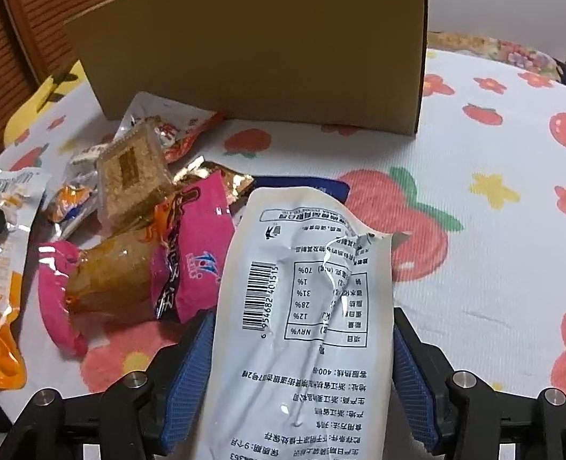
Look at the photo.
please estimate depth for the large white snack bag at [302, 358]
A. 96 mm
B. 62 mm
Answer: A
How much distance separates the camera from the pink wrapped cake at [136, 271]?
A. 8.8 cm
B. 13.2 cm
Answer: B
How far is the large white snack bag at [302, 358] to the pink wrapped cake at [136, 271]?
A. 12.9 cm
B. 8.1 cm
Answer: B
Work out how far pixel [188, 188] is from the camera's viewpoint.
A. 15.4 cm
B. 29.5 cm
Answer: A
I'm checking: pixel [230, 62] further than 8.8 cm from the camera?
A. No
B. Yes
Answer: B
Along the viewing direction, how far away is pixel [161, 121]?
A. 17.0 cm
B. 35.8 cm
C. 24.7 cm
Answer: C
